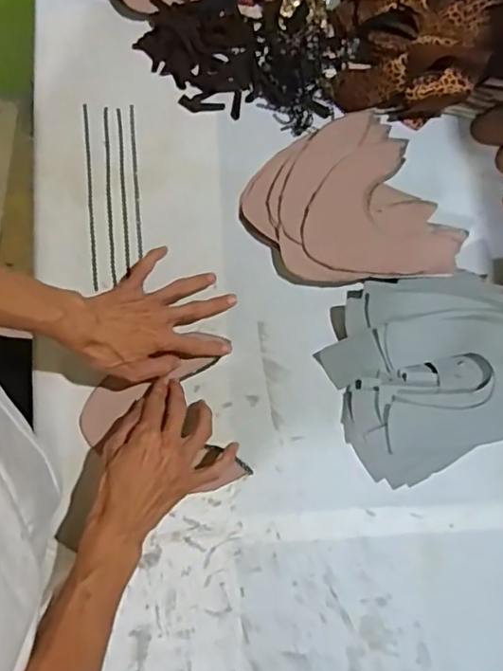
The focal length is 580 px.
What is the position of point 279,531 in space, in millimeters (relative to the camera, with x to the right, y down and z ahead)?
(28, 204, 647)

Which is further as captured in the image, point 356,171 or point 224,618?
point 356,171

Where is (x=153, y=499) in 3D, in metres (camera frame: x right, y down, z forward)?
(-0.092, 0.150, 0.554)

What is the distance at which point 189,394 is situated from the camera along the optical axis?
65.6 centimetres

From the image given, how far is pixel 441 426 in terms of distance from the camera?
629mm

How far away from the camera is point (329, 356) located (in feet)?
2.217

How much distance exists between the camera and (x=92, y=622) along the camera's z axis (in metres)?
0.467

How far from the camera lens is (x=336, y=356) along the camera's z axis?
673mm

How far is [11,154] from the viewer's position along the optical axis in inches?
56.81

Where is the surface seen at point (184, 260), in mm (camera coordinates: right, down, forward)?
(-79, -90, 673)

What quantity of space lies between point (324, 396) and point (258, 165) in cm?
28.8

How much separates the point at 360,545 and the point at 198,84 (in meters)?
0.570

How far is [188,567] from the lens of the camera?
0.634 m

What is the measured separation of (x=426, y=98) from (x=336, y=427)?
0.406 metres

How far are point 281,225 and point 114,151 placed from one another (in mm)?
224

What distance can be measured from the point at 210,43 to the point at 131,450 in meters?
0.508

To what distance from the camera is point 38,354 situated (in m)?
0.630

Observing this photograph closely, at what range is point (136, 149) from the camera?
0.684 m

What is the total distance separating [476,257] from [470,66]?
222 millimetres
